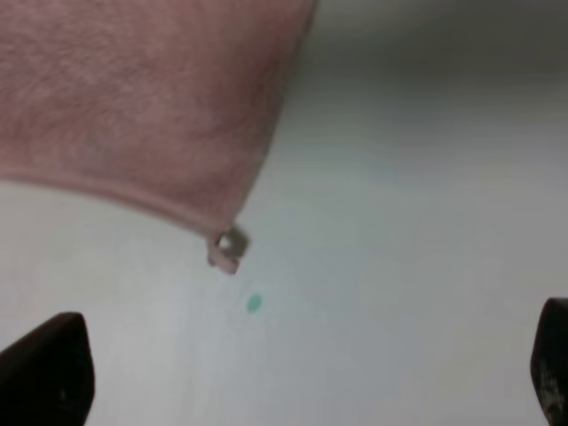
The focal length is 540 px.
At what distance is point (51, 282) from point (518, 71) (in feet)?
0.747

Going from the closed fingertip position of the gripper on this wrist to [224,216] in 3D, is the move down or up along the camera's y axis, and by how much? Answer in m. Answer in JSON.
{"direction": "up", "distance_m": 0.030}

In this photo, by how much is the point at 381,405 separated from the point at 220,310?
0.298 ft

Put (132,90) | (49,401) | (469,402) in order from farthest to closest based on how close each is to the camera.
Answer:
1. (469,402)
2. (132,90)
3. (49,401)

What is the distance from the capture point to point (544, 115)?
24.0cm

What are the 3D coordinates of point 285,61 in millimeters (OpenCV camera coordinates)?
(-1, -67, 232)

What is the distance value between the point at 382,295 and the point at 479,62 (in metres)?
0.112

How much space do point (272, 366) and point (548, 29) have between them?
19.4 cm

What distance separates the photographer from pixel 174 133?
0.230 m

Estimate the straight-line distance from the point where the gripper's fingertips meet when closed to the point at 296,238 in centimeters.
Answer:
12.4

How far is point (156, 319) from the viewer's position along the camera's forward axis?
25.1cm

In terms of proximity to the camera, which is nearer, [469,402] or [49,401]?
[49,401]

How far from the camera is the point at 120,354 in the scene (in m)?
0.253

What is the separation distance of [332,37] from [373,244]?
93 millimetres

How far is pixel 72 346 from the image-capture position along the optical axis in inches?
4.50

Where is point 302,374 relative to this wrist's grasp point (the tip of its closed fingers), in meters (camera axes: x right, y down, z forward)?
(0.003, 0.045, 0.134)

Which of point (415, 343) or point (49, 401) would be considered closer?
point (49, 401)

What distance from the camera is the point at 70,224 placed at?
24.3cm

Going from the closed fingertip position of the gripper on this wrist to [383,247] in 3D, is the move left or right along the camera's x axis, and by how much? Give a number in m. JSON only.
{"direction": "right", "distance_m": 0.041}

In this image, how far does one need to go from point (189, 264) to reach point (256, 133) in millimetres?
67

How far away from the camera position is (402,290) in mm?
252

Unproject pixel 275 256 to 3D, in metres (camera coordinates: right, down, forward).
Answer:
(-0.006, 0.019, 0.248)

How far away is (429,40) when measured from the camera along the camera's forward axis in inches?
9.19

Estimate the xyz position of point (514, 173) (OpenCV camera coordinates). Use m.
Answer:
(0.101, -0.019, 0.244)

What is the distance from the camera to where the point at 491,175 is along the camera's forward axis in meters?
0.244

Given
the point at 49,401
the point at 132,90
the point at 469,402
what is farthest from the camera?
the point at 469,402

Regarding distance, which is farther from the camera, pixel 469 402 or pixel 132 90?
pixel 469 402
